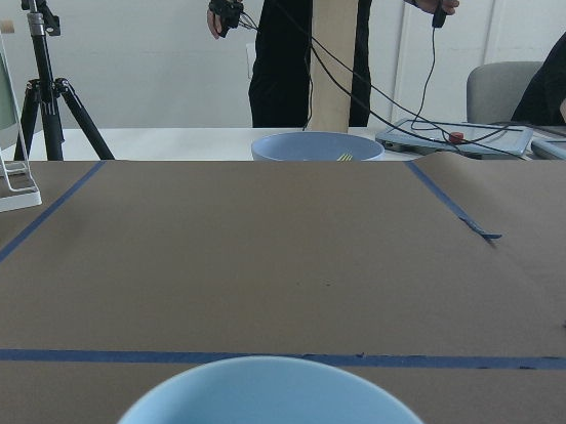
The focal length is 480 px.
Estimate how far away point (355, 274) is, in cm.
35.4
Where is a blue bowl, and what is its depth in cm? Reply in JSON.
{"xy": [295, 145], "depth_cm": 78.2}
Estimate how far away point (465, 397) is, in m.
0.240
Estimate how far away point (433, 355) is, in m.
0.270
